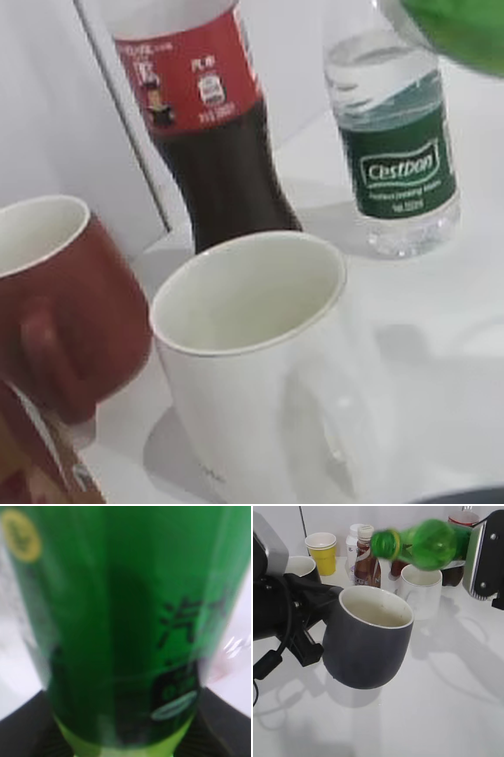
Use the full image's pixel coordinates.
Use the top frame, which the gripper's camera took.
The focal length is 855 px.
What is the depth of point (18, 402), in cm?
29.6
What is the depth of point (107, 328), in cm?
43.9
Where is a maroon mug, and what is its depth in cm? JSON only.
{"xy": [46, 306], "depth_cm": 40.8}
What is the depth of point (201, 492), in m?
0.383
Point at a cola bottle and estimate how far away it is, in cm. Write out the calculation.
Pixel: (199, 105)
Endpoints: (151, 134), (263, 102)
Apparent size = √((263 − 151)² + (134 − 102)²) = 116 px
Physical size ≈ 5.7 cm
Distance = focal length × physical size / apparent size = 855 × 5.7 / 116 = 42.0 cm
